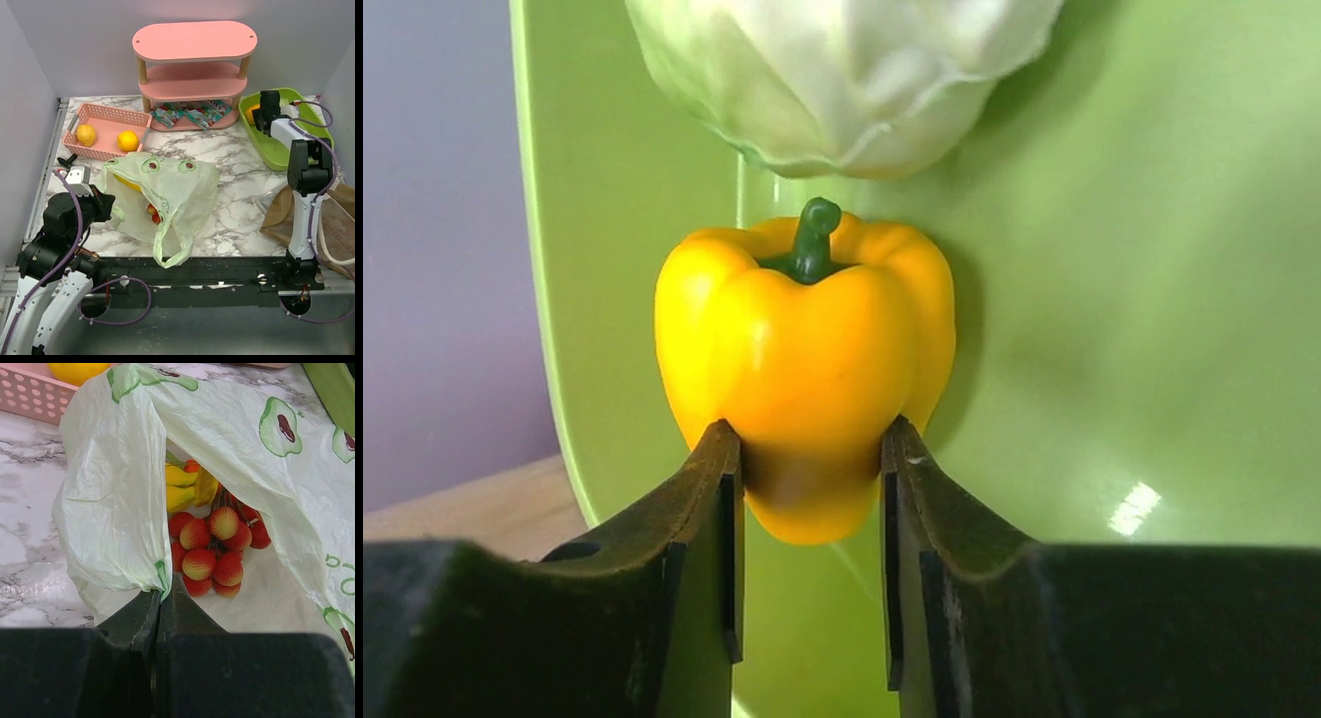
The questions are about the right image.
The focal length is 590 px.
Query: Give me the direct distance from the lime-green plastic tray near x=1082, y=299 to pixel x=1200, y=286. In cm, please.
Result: About 2.6 centimetres.
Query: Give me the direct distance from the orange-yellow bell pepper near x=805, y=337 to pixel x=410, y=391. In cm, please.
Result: About 22.5 centimetres.
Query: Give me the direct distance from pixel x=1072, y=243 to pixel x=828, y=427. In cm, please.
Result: About 7.6 centimetres.
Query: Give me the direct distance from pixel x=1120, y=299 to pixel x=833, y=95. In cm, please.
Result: About 8.4 centimetres.
